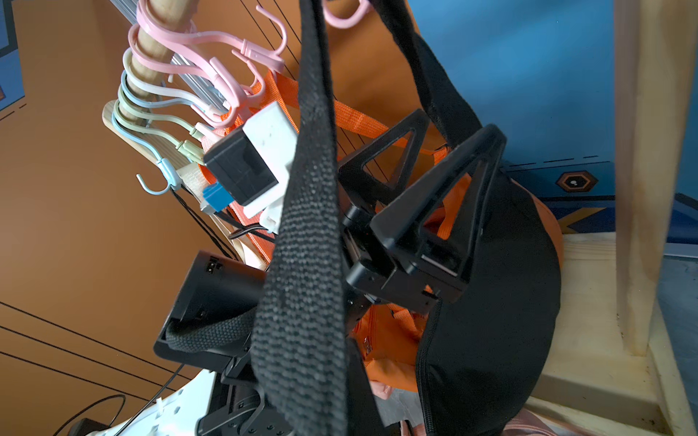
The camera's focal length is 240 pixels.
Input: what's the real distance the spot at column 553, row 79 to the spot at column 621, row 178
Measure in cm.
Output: The distance is about 19.8 cm.
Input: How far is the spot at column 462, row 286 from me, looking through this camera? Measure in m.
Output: Roughly 0.129 m from the viewpoint.
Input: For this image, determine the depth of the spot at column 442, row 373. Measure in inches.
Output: Its depth is about 10.7 in.
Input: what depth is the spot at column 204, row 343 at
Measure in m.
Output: Its depth is about 0.149 m.
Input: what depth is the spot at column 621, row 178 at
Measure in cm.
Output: 17.0 cm or so.
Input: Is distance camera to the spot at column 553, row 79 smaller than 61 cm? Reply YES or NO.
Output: YES.
